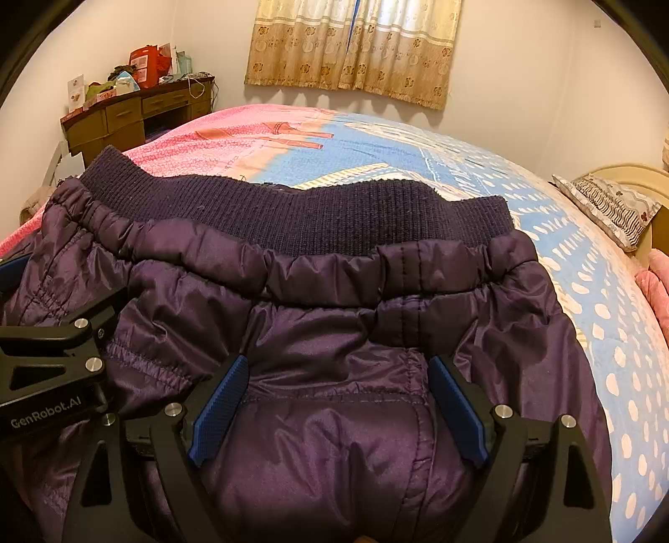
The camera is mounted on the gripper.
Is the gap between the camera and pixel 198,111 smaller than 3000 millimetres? Yes.
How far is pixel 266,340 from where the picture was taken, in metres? 0.104
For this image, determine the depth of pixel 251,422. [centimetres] 7.9
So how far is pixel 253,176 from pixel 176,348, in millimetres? 231
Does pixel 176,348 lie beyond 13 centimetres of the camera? No.
